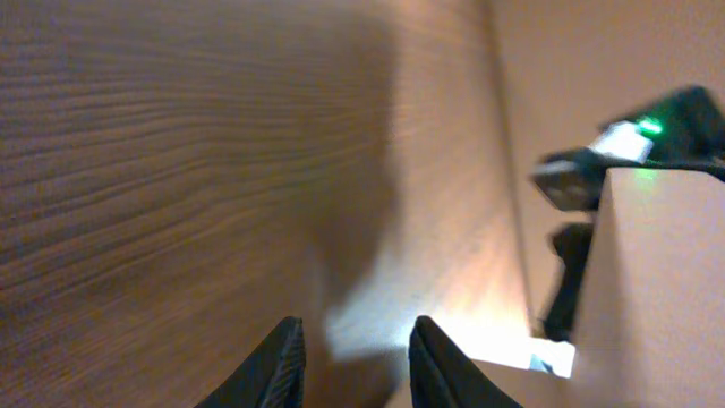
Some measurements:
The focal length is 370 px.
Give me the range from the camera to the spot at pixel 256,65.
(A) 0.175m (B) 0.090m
A
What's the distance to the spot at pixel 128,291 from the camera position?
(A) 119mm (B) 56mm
A
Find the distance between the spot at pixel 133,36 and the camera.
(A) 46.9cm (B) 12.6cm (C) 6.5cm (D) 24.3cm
B
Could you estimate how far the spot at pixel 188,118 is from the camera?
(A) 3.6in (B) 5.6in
B
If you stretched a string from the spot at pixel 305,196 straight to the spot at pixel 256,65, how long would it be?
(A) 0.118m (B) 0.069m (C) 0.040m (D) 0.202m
B
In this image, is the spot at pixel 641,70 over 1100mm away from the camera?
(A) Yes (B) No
B
